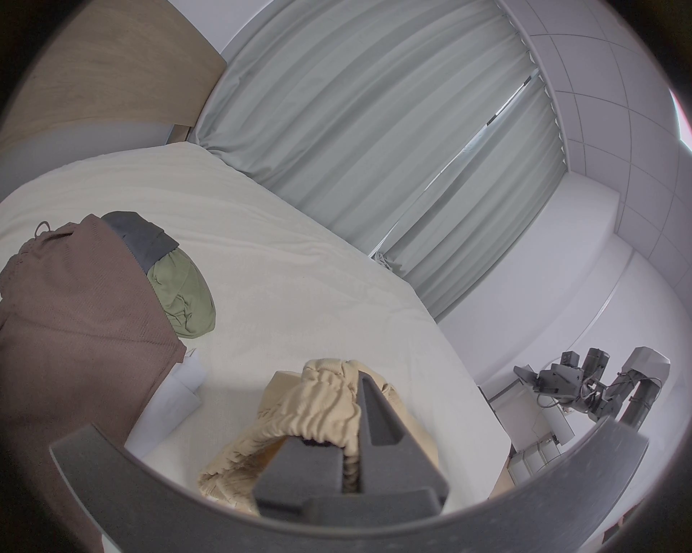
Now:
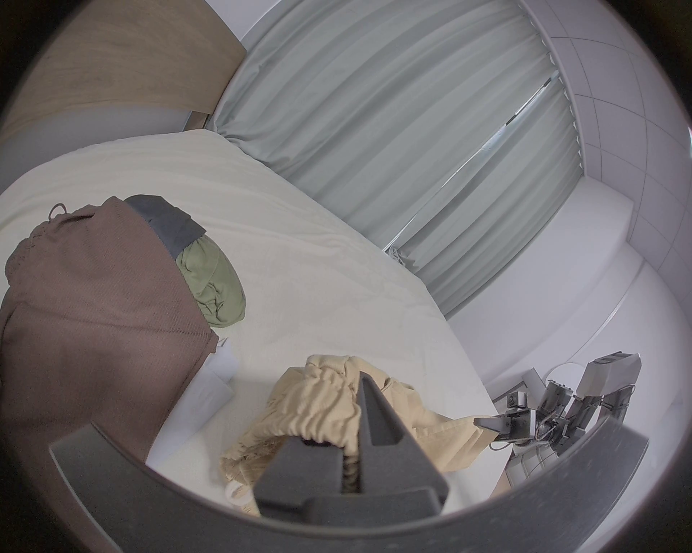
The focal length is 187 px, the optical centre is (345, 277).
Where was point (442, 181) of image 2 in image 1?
[425, 185]
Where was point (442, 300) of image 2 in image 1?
[431, 303]
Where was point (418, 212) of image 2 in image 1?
[402, 216]
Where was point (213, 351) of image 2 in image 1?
[180, 361]
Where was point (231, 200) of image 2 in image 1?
[209, 212]
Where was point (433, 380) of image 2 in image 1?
[420, 384]
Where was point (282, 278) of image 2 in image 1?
[256, 288]
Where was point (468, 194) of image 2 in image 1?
[451, 196]
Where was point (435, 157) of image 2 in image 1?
[417, 161]
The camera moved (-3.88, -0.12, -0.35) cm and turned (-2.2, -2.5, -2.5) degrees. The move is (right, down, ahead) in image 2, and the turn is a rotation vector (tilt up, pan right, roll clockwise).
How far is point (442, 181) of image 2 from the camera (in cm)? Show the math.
In image 1: (425, 185)
Lens distortion: too large to triangulate
Estimated depth ≈ 111.9 cm
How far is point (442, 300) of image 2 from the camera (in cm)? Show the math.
In image 1: (431, 303)
Lens distortion: small
With the camera's turn undone = (431, 303) rotated by (2.2, 2.5, 2.5) degrees = (440, 300)
Disparity in x = 440 - 442 = -2 px, too small to triangulate
Estimated depth ≈ 187.2 cm
